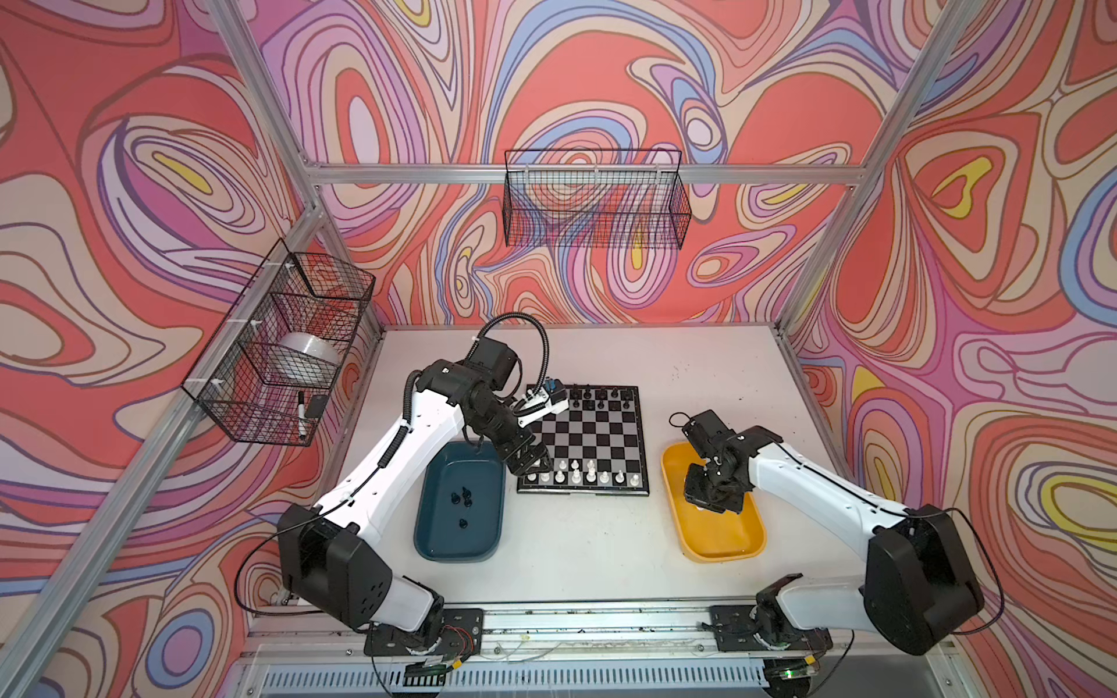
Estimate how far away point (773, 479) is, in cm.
57.2
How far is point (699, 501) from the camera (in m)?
0.769
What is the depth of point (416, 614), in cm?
61.7
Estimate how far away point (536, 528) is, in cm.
88.4
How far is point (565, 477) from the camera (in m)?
0.920
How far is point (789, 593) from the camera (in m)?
0.631
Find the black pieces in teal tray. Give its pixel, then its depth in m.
(467, 498), 0.892 m
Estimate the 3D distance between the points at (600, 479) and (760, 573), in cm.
34.9
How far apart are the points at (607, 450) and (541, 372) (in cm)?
36.6
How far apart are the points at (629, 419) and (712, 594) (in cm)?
39.4
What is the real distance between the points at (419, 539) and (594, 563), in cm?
33.8
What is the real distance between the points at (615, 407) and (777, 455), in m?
0.493
